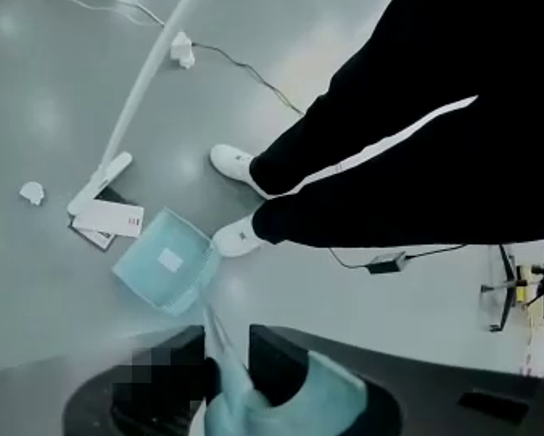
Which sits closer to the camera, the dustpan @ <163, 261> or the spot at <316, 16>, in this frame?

The dustpan @ <163, 261>.

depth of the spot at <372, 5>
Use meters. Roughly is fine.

Close to 1.54 m.

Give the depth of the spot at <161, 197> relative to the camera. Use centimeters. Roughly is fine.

Around 71 cm.

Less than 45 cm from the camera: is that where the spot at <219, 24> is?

no

